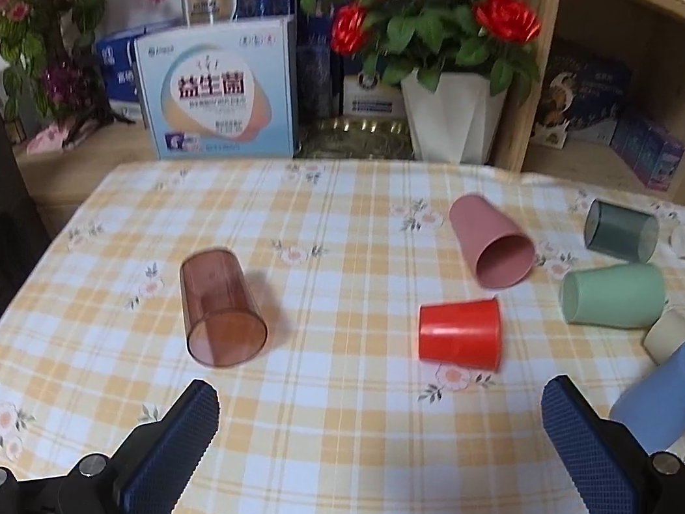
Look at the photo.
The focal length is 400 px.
Prompt: Seen from the reverse side of a transparent slide of this photo, which side of the pink cup seen at column 512, row 257 is the blue cup seen at column 657, row 407 on: right or left?
Response: left

Prompt: If the pink cup seen at column 512, row 257 were slid sideways to the nearer side edge of the photo, which edge would it reach, right or left?
Response: right

Prompt: If the red cup seen at column 458, row 333 were shoved to the right across the picture, would it head toward the edge or the middle?
Response: the edge

Prompt: Was the camera aimed too far right to have the blue cup seen at column 657, row 407 centred?
Response: no

Prompt: Which way, right or left, is the correct direction to pan the camera to centre the red cup seen at column 458, row 333?
Response: right

